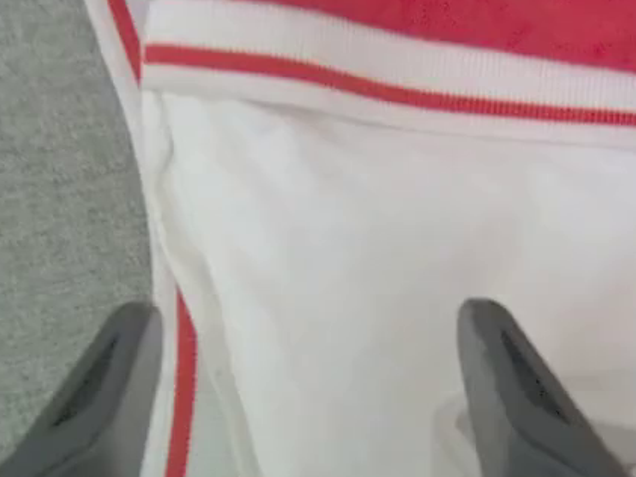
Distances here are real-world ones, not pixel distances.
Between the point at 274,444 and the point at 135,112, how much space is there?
7.6cm

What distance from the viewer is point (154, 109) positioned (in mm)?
144

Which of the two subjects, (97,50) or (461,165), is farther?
(97,50)

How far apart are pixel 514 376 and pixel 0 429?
98 mm

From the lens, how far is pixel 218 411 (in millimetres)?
132

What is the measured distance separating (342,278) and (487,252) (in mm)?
28

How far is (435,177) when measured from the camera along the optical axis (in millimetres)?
143

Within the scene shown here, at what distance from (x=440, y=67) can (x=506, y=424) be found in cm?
8.6

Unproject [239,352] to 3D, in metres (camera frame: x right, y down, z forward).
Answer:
(-0.014, 0.020, 0.127)

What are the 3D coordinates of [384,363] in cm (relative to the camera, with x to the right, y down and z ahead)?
(1.1, 2.2, 12.7)

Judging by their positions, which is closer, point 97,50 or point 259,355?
point 259,355

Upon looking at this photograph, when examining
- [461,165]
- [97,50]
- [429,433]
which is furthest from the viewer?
[97,50]

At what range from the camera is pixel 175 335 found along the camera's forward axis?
135 millimetres

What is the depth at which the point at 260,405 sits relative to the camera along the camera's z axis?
123 mm

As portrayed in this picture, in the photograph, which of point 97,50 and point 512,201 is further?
point 97,50

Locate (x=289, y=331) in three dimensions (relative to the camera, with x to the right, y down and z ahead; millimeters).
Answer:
(-5, 16, 127)

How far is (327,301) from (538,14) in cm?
7.8

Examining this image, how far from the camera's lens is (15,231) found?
0.15 metres

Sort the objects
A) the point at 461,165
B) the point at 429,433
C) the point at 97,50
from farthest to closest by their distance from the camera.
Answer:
the point at 97,50 > the point at 461,165 > the point at 429,433

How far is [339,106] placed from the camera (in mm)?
143

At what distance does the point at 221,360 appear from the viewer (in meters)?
0.13

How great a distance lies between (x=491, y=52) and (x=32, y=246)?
100mm

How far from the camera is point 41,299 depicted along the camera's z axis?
145 millimetres
